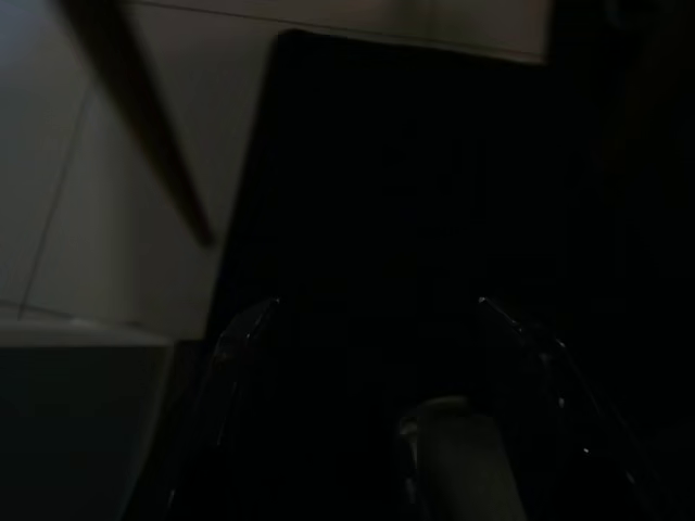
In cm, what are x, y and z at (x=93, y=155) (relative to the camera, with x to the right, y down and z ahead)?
(-45.5, -18.4, 76.7)

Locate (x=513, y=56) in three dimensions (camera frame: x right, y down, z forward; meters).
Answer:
(0.293, -0.363, 0.776)

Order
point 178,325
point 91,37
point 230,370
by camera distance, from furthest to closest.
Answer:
point 178,325, point 91,37, point 230,370

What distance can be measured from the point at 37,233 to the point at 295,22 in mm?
597

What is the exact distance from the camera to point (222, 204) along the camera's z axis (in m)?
0.73

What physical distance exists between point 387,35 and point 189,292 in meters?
0.58

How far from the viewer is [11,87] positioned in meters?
0.81

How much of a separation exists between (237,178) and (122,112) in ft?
0.97

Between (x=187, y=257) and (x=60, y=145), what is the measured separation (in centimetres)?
32.7

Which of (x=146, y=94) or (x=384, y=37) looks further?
(x=384, y=37)

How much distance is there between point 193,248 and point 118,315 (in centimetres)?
16.1

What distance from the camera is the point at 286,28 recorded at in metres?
0.80

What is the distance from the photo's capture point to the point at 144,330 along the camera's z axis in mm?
698

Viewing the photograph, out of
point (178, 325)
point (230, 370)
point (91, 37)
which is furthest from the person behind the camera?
point (178, 325)

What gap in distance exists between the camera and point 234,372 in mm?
75

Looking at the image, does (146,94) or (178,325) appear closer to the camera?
(146,94)

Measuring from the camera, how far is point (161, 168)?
543mm

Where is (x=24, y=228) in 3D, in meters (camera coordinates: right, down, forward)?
(-0.565, -0.053, 0.747)

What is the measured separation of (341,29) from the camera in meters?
0.80

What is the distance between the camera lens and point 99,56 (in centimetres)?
37.4

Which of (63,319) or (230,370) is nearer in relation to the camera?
(230,370)

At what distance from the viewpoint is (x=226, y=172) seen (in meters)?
0.74

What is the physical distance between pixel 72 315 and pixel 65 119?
0.36m
